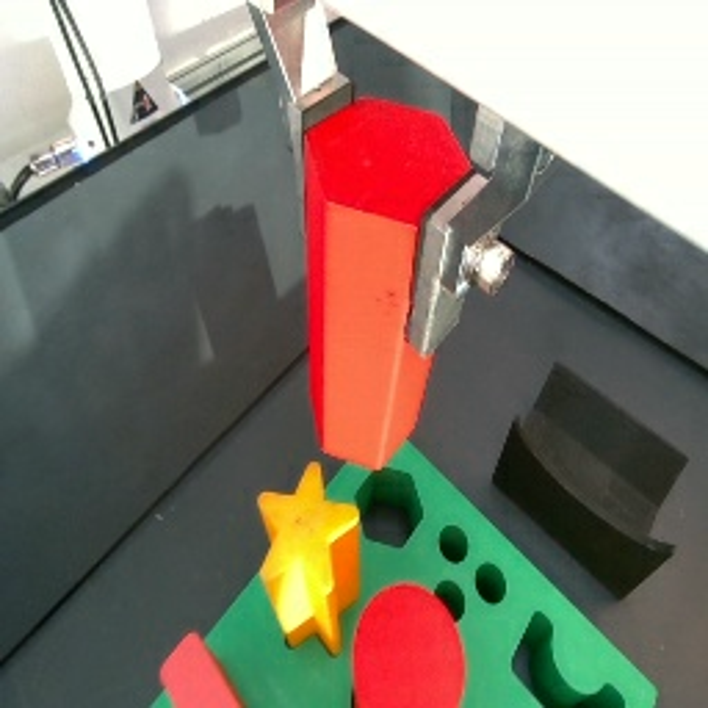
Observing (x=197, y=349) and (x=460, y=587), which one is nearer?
(x=460, y=587)

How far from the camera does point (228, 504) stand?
0.39m

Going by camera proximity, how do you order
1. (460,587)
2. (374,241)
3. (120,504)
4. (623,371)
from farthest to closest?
(623,371), (120,504), (460,587), (374,241)

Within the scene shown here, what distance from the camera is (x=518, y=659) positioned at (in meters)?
0.32

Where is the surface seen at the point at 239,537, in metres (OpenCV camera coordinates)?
(-0.093, 0.119, 0.377)

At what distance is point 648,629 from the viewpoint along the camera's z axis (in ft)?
1.09

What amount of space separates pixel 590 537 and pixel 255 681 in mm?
261

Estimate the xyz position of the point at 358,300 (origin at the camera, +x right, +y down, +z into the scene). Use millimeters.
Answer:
(4, -13, 130)

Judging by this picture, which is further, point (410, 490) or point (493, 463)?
point (493, 463)

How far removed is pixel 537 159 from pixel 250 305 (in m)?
0.37

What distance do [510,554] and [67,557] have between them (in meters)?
0.35

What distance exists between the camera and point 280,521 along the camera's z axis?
22.6 centimetres

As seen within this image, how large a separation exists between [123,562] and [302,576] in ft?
0.74

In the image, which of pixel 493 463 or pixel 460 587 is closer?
pixel 460 587

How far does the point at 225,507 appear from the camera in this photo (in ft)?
1.29

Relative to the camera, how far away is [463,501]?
13.18 inches

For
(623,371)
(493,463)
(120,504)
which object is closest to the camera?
(120,504)

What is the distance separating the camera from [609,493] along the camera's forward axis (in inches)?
14.95

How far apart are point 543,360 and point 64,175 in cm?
48.9

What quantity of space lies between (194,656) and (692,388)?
493 mm

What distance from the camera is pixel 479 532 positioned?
323mm

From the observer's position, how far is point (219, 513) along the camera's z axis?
1.276 ft

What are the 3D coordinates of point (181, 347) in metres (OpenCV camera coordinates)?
(-0.153, -0.007, 0.402)
